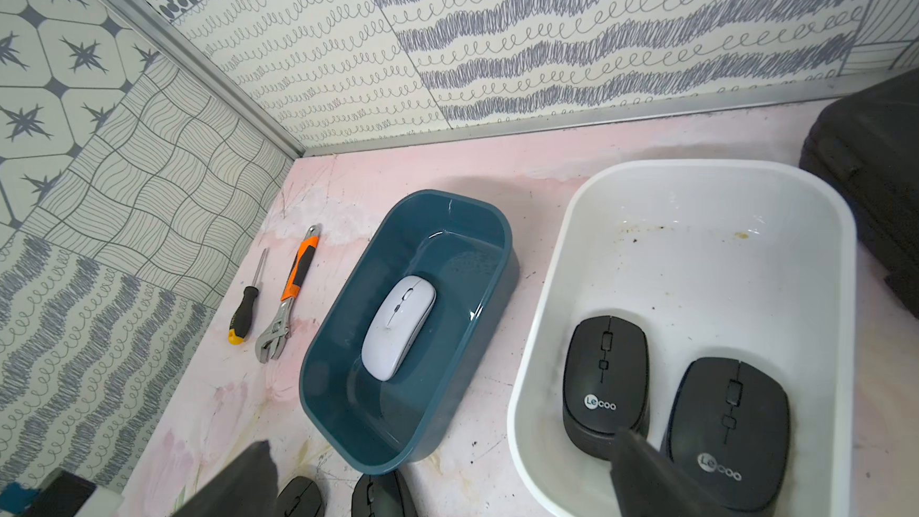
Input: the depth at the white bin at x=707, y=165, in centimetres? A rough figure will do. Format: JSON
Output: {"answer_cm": 26}
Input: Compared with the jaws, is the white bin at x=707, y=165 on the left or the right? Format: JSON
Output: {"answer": "right"}
